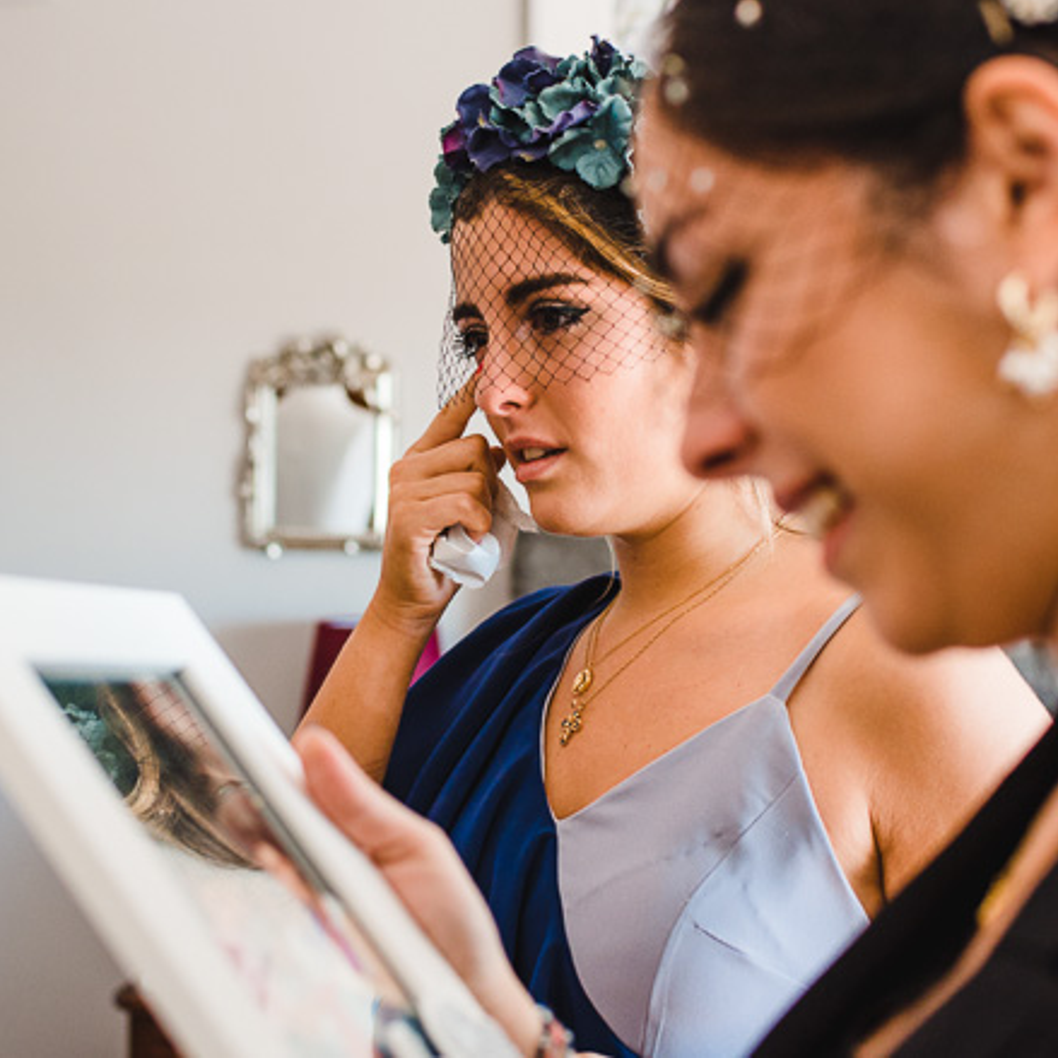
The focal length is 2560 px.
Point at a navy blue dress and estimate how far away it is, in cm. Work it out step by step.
Position in the image: (504, 779)
Opposite edges: (485, 625), (586, 1049)
Size in pixels = √((586 − 485)² + (1049 − 625)²) = 436 px
Actual size ≈ 22.6 cm
Distance from the camera = focal length × actual size / size in pixels = 2560 × 22.6 / 436 = 132.7 cm
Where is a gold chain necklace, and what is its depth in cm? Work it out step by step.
Position in the image: (659, 632)
Opposite edges: (557, 724), (772, 531)
Size in pixels = √((772 − 557)² + (724 − 531)²) = 289 px
Actual size ≈ 14.7 cm
Distance from the camera = focal length × actual size / size in pixels = 2560 × 14.7 / 289 = 130.2 cm
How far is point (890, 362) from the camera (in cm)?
79.2
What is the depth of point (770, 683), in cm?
121.6
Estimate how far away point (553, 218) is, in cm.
130.7
